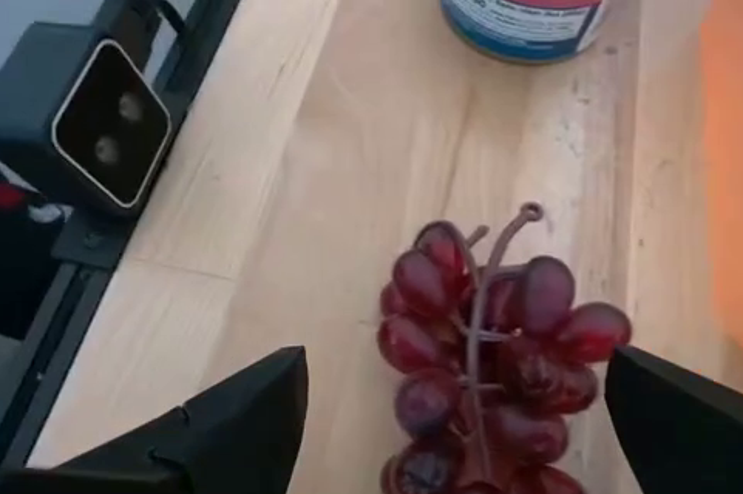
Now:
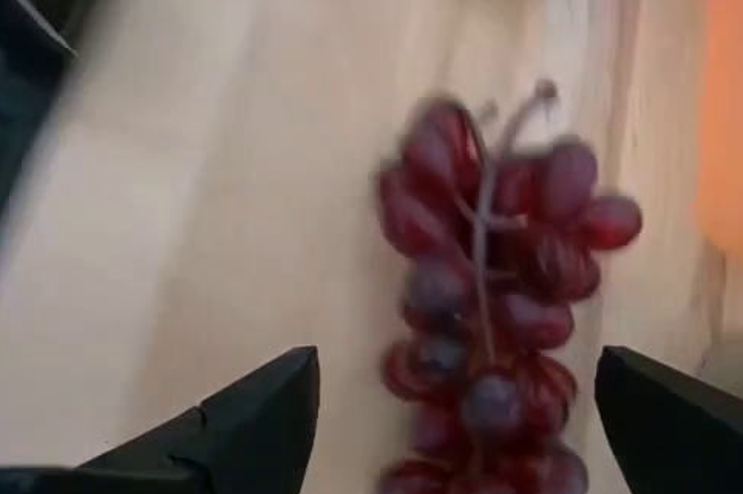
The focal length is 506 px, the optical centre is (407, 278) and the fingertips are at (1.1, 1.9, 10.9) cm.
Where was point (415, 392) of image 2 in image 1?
out of view
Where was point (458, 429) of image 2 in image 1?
out of view
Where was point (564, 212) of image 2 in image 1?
[544, 322]
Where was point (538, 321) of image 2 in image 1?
[530, 434]
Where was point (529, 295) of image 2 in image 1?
[519, 407]
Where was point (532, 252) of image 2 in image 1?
[515, 364]
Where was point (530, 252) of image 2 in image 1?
[514, 364]
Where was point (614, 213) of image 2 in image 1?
[599, 321]
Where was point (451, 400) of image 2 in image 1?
out of view
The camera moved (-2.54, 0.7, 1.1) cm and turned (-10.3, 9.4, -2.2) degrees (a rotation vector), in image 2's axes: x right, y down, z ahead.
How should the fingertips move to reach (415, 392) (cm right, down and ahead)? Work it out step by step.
Match in image 1: out of view, so can't triangulate
Depth by eye ≈ 12.4 cm
Right of the camera = (x − centre x) × depth / focal length = (415 − 407) × 12.4 / 506 = 0.2 cm
Down from the camera = (y − centre y) × depth / focal length = (392 − 278) × 12.4 / 506 = 2.8 cm
Offset = (right, down, depth) − fingertips = (0.2, 2.8, 12.4) − (1.1, 1.9, 10.9) = (-0.9, 0.9, 1.5) cm
If I closed now, would that point be between the fingertips? maybe
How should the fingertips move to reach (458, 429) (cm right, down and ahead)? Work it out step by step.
Match in image 1: out of view, so can't triangulate
Depth by eye ≈ 12.2 cm
Right of the camera = (x − centre x) × depth / focal length = (458 − 407) × 12.2 / 506 = 1.2 cm
Down from the camera = (y − centre y) × depth / focal length = (429 − 278) × 12.2 / 506 = 3.6 cm
Offset = (right, down, depth) − fingertips = (1.2, 3.6, 12.2) − (1.1, 1.9, 10.9) = (0.1, 1.7, 1.3) cm
If I closed now, would that point be between the fingertips? no
